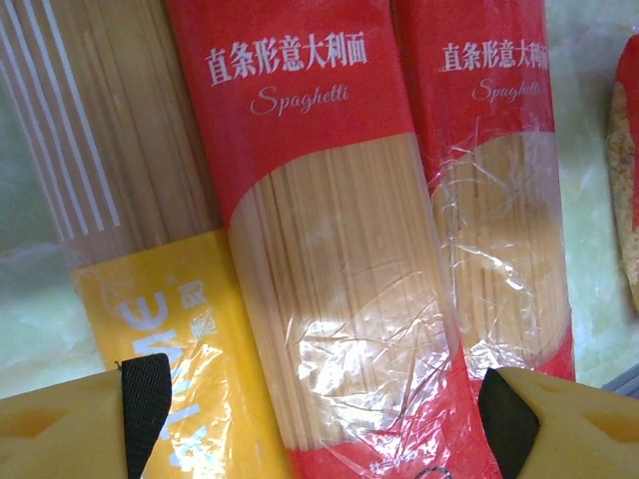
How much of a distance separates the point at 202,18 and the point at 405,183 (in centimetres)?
9.7

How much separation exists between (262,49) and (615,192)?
0.285 m

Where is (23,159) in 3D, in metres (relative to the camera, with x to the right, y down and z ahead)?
(-0.114, -0.031, 0.149)

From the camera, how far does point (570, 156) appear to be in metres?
0.274

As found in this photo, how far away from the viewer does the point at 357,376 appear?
152mm

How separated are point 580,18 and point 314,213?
270mm

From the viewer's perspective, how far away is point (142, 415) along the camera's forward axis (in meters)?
0.083

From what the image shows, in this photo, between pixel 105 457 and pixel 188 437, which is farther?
pixel 188 437

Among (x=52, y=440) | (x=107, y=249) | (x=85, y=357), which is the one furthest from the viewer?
(x=85, y=357)

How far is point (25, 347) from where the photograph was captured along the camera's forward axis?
0.493 ft

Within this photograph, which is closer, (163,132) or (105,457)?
(105,457)

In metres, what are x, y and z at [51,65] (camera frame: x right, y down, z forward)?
(-0.090, -0.058, 0.130)

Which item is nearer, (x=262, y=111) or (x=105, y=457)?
(x=105, y=457)

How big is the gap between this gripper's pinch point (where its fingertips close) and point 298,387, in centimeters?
6.2

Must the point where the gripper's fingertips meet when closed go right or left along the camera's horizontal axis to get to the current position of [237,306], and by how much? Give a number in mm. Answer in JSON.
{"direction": "left", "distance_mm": 34}

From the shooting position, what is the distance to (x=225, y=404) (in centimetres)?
15.0

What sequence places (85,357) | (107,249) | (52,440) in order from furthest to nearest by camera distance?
1. (85,357)
2. (107,249)
3. (52,440)

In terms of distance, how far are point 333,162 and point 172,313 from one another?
8.1 cm

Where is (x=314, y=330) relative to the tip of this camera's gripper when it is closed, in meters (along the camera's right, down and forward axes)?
(-0.003, 0.005, 0.052)

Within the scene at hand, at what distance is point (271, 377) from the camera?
15.5cm

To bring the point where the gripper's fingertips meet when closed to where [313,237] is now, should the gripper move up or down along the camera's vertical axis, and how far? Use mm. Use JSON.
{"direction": "up", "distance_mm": 31}

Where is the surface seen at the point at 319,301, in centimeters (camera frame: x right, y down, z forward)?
(0.0, 2.4, 14.7)

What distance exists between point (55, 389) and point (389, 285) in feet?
0.373

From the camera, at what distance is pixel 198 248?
14.8cm

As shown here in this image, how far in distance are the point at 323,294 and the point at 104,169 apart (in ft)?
0.294

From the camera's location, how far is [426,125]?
0.175 metres

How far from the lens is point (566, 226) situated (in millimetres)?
273
